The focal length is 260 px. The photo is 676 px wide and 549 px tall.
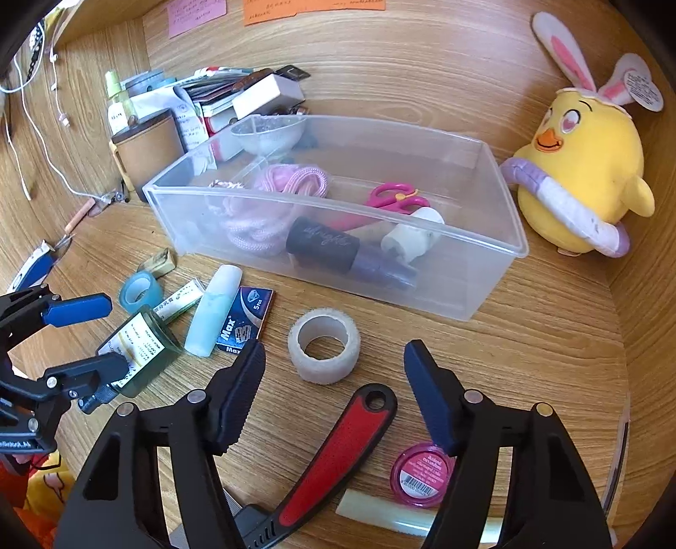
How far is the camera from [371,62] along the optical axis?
243mm

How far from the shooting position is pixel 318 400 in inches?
5.32

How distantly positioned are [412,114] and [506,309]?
26.7cm

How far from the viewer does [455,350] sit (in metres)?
0.149

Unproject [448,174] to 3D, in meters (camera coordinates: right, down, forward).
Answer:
(0.116, -0.107, 0.230)

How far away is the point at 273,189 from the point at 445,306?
176mm

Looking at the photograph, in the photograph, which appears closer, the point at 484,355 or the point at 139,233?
the point at 484,355

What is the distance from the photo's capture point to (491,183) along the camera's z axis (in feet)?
0.526

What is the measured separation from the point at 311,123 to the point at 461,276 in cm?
21.3

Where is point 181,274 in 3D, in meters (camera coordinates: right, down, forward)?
(-0.133, -0.005, 0.201)

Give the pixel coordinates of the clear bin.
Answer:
(499,258)

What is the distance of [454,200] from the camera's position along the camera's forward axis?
0.246 meters

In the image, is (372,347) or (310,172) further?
(310,172)

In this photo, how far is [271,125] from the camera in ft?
0.820

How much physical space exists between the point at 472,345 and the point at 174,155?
382 millimetres

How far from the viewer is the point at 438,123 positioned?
276 millimetres

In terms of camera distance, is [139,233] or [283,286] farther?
[139,233]

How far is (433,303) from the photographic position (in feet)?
0.512
